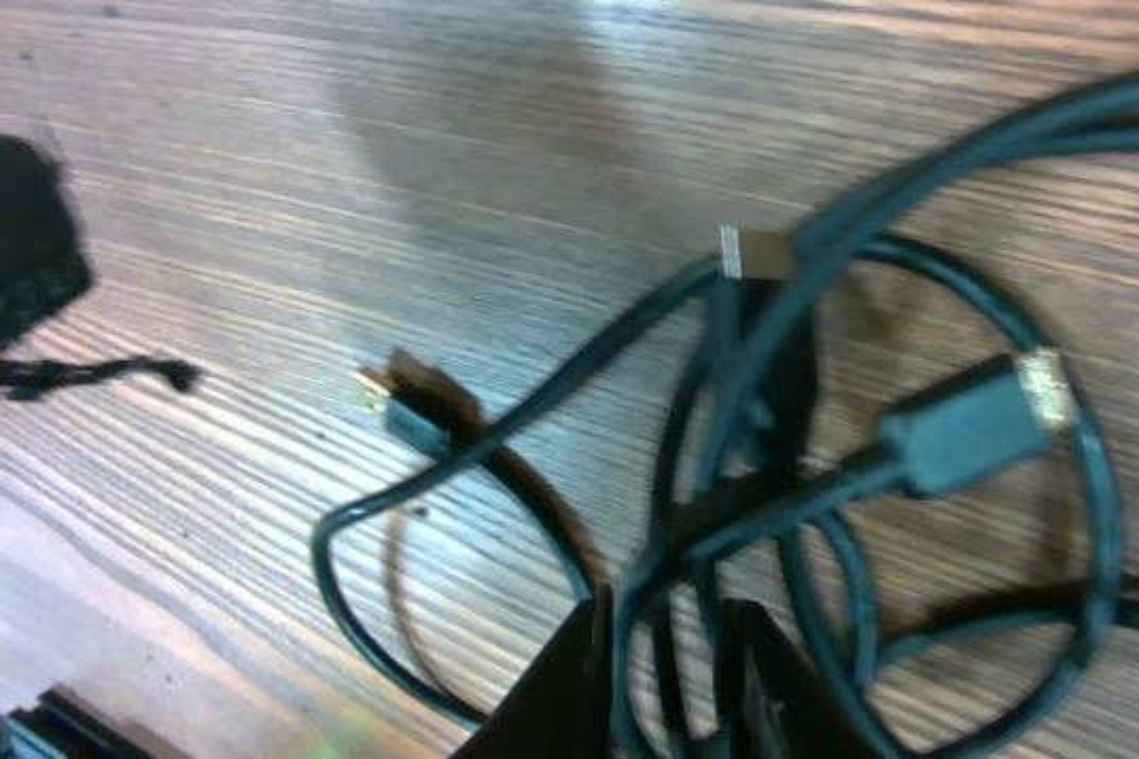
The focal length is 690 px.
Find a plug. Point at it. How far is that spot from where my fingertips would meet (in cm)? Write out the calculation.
Where the fingertips would meet: at (670, 632), depth ≈ 9.5 cm
Plug: at (978, 422), depth ≈ 9.8 cm
Ahead = object depth - fingertip depth = 9.8 - 9.5 = 0.3 cm
Right of the fingertips ≈ 4.4 cm
Down from the fingertips ≈ -2.9 cm
Straight-line distance = sqrt(ahead^2 + right^2 + down^2) = sqrt(0.3^2 + 4.4^2 + (-2.9)^2) = 5.3 cm
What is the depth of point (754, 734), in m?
0.07
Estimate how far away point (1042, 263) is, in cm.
12.0
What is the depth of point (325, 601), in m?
0.23
